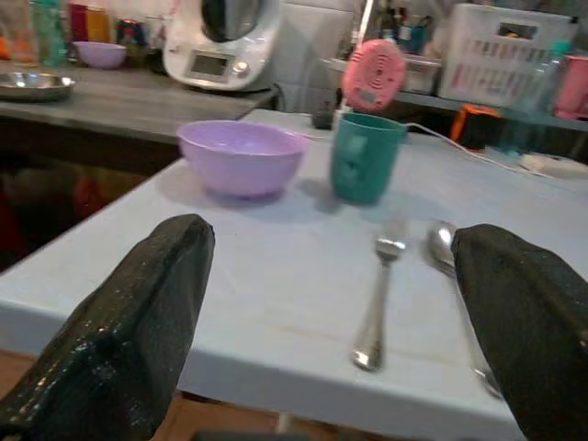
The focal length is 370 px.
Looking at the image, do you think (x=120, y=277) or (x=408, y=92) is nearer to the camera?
(x=120, y=277)

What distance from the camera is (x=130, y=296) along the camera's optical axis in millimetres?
63

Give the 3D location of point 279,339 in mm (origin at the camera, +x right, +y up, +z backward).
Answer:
(-7, -76, -227)

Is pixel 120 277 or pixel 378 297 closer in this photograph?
pixel 120 277

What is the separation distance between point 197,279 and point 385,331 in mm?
189

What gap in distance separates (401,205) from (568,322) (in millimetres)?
398

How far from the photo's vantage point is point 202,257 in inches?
3.64

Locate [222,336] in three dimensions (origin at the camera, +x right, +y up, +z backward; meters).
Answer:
(-0.041, -0.072, -0.223)

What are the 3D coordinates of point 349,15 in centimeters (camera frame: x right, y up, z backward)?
(17.9, 60.8, -111.7)

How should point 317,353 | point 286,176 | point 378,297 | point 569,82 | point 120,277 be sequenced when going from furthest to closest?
point 569,82
point 286,176
point 378,297
point 317,353
point 120,277

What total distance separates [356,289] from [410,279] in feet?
0.175

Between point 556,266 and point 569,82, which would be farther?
point 569,82

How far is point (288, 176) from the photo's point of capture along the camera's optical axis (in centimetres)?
39.5

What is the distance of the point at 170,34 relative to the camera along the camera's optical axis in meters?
0.985

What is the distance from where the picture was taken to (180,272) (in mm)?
76

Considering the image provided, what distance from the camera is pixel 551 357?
0.064 meters

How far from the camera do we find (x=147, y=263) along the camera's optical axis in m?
0.072

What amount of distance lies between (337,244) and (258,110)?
606 millimetres

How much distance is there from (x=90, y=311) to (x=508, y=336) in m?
0.081

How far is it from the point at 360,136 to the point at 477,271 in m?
0.314

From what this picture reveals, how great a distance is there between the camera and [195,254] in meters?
0.086

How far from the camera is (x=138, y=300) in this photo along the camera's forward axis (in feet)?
0.206

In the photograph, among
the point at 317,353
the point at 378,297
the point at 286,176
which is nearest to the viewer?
the point at 317,353
